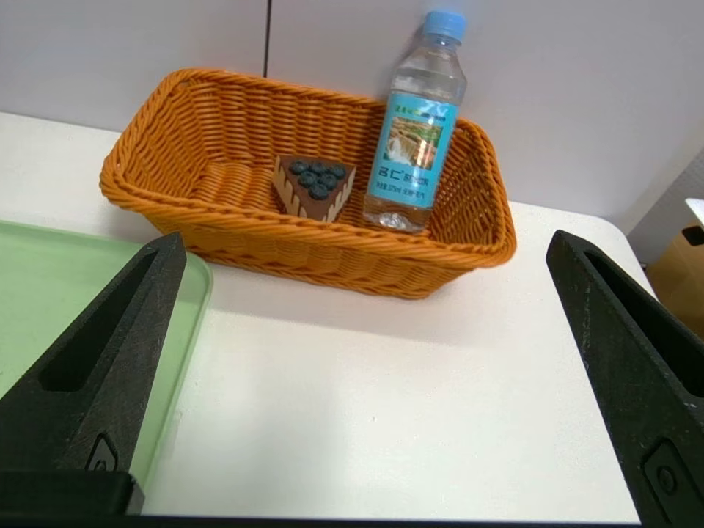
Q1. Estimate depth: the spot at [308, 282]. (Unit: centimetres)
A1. around 38.9 centimetres

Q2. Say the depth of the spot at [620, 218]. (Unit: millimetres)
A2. around 548 millimetres

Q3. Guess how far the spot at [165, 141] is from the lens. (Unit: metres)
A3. around 0.389 metres

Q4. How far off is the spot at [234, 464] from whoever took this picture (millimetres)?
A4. around 279 millimetres

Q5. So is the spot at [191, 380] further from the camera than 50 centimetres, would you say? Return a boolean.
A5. false

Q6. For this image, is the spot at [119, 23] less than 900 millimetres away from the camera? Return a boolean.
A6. true

